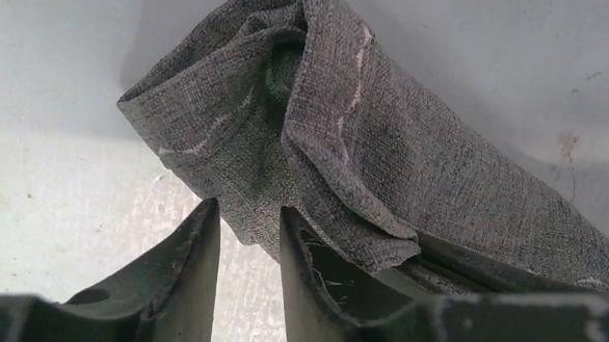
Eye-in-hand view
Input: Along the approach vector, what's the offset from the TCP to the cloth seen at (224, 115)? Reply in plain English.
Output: Along the gripper's pointing direction, the cloth seen at (224, 115) lies ahead of the fingertips by 1.4 centimetres.
